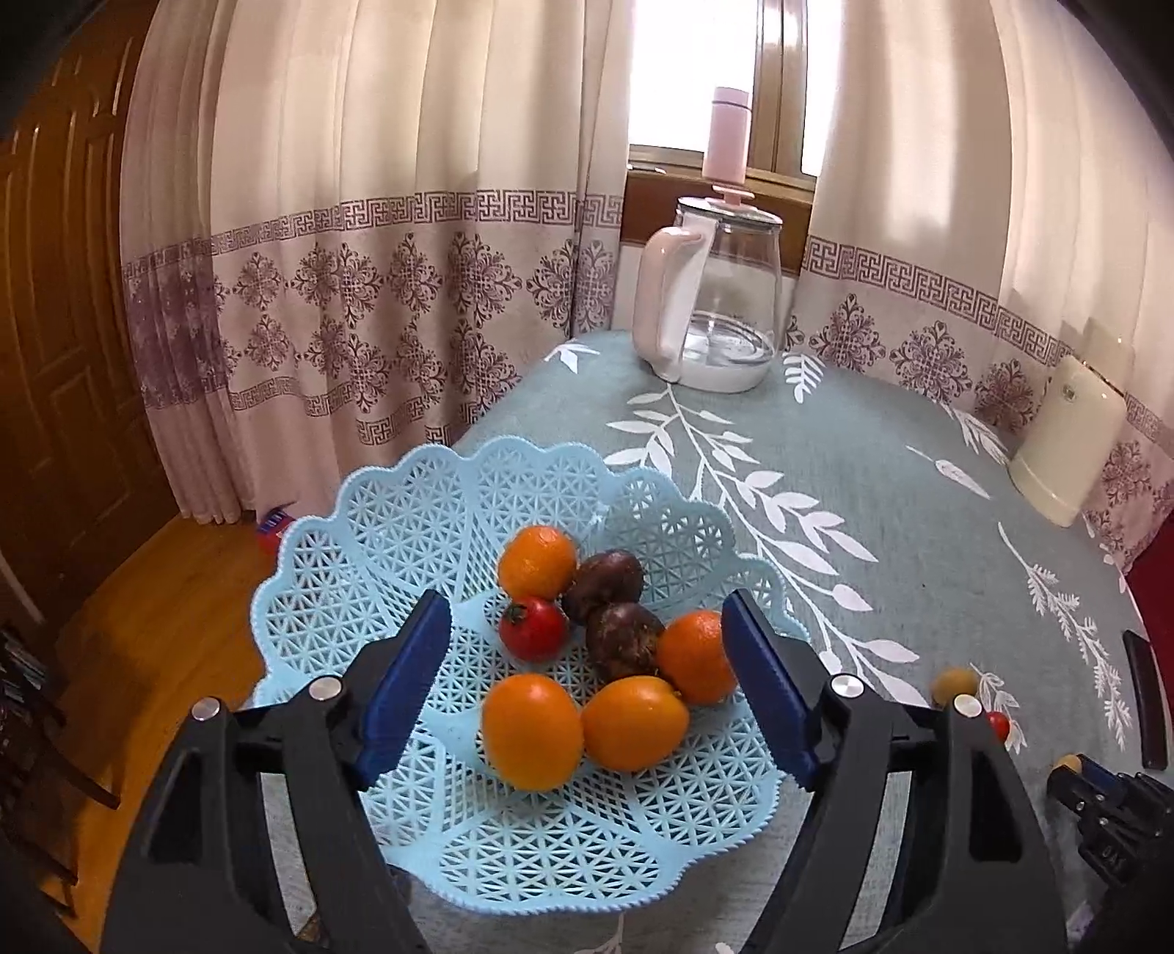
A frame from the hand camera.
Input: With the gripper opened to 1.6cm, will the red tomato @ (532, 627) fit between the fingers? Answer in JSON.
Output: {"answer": false}
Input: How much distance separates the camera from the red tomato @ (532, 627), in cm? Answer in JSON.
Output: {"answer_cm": 18.2}
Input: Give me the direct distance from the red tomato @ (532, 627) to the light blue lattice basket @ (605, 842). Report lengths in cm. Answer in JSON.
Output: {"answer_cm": 9.4}
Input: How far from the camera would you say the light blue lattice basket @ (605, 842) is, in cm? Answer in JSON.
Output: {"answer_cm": 11.6}
